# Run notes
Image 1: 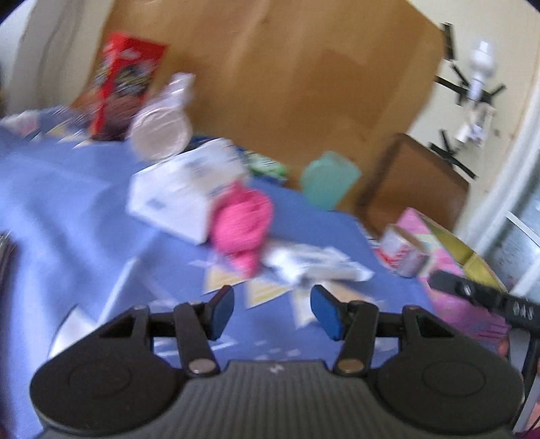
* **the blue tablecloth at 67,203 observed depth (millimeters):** 171
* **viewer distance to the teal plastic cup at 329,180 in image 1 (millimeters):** 435
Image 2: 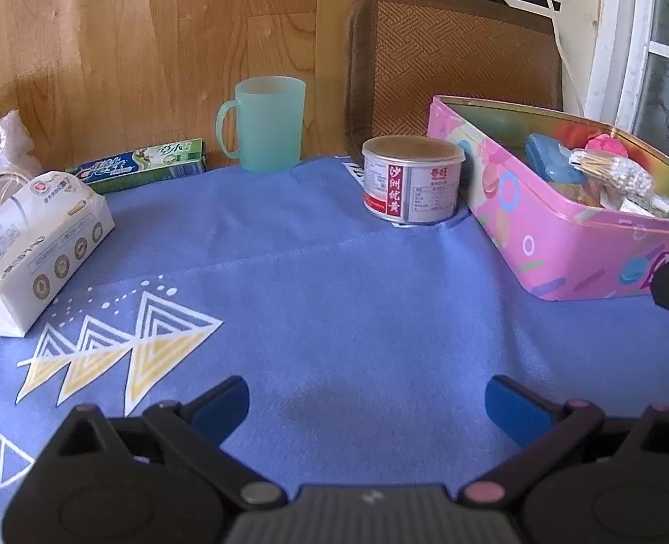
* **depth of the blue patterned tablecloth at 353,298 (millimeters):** 211
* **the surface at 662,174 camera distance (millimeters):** 324
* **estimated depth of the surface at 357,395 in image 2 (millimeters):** 160
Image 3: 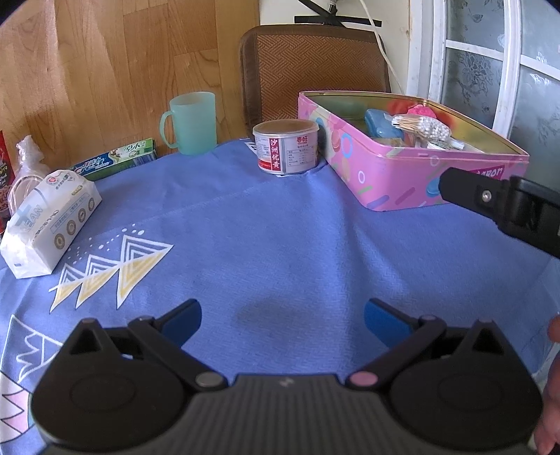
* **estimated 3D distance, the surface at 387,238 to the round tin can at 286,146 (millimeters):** 153
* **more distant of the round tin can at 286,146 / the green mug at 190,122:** green mug
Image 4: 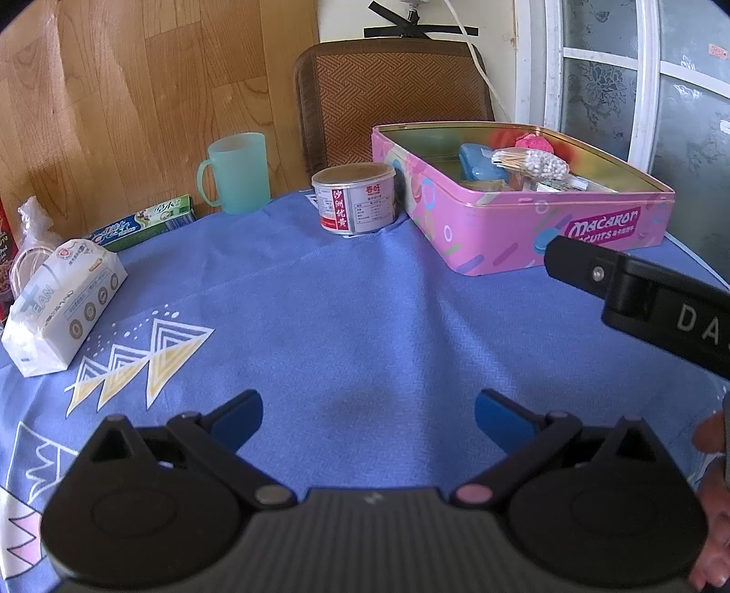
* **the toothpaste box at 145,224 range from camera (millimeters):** 379
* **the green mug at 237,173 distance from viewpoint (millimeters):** 376
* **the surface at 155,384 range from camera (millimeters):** 184
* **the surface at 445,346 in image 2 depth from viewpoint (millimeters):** 179
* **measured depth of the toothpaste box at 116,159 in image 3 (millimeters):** 370
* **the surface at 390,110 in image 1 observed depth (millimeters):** 455
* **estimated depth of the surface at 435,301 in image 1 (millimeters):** 305
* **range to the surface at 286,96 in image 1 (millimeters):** 441
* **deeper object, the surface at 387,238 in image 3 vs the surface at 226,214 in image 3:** surface at 226,214 in image 3
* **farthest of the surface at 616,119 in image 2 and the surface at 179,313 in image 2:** surface at 616,119 in image 2
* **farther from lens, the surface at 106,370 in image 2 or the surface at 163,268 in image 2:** surface at 163,268 in image 2
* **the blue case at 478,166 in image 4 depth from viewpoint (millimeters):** 353
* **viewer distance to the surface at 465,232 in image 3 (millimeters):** 214
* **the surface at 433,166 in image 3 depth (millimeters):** 211
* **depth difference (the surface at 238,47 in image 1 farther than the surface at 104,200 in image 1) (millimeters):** 181
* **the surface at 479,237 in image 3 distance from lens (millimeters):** 208
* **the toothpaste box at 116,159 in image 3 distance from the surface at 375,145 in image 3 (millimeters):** 415
